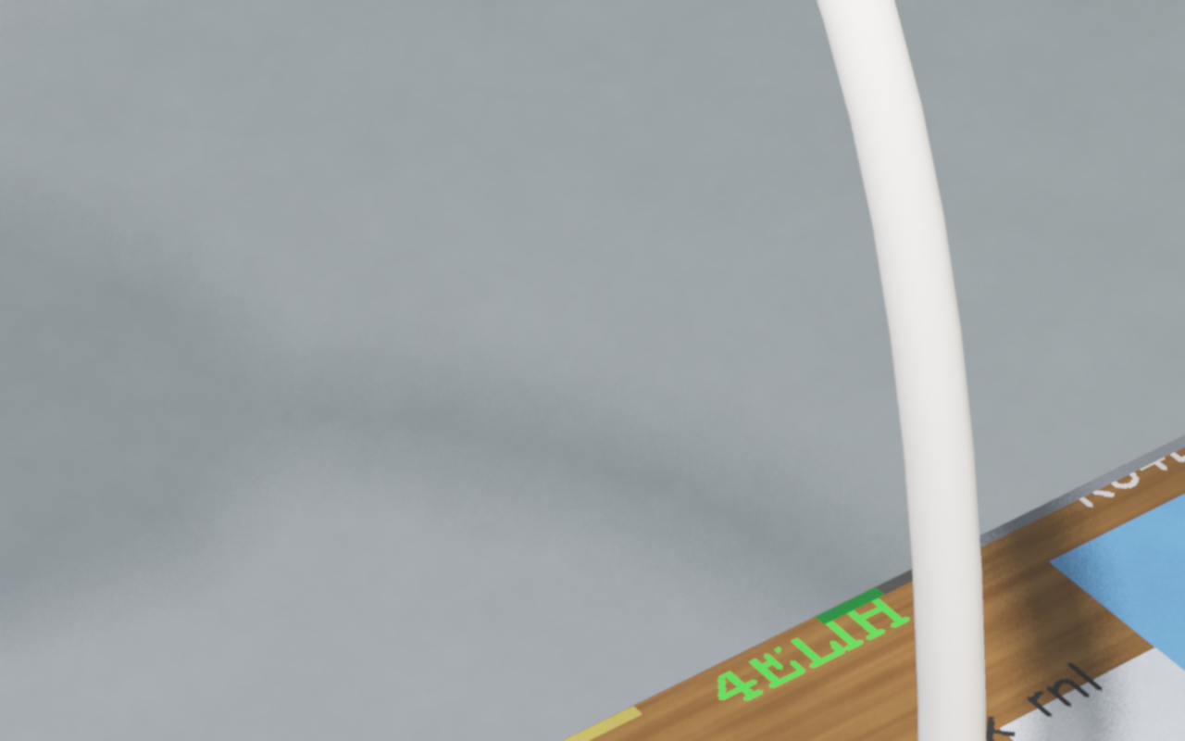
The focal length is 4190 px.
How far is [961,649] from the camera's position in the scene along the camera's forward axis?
759 millimetres

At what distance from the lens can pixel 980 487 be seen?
6.519 ft

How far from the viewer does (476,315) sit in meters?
2.09

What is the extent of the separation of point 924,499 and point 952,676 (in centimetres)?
4.0

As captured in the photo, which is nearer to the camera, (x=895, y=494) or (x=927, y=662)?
(x=927, y=662)

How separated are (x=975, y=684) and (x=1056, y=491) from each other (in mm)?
1229

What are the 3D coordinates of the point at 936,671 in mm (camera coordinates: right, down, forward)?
(63, 55, 763)

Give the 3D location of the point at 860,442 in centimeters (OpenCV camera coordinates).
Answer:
(12.9, 3.4, 201.3)

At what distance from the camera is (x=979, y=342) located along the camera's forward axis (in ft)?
6.81

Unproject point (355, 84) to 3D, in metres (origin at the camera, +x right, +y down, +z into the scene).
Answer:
(-0.127, -0.153, 2.249)

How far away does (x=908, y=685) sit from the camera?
0.97 metres

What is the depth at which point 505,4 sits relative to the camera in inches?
91.06

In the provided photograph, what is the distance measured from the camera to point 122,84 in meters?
2.25

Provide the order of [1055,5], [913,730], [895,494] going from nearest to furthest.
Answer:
[913,730]
[895,494]
[1055,5]

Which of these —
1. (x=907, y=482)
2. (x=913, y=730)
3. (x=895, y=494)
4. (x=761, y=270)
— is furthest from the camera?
(x=761, y=270)

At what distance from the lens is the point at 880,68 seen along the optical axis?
0.69m

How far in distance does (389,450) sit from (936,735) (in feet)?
4.08

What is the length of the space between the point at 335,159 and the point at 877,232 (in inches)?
58.82

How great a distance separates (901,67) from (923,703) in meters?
0.13

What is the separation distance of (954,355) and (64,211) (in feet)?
4.82

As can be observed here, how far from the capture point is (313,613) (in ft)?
6.27

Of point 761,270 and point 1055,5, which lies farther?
point 1055,5

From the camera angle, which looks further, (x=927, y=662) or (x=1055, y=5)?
(x=1055, y=5)
